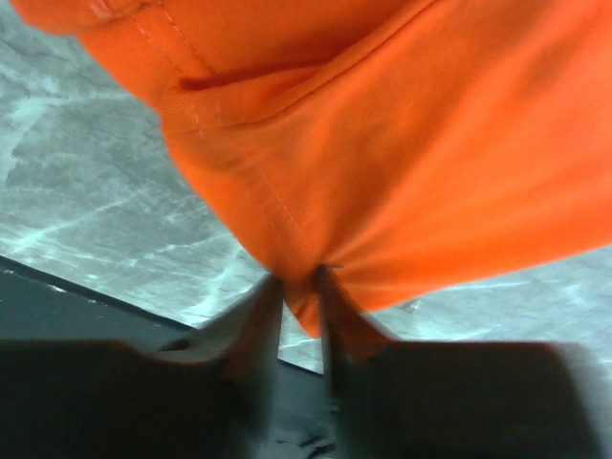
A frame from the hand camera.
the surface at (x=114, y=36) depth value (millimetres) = 83
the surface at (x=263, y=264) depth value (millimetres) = 139
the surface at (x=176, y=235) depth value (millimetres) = 130
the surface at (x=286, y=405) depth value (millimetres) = 235
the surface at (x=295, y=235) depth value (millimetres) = 128
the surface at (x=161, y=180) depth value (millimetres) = 114
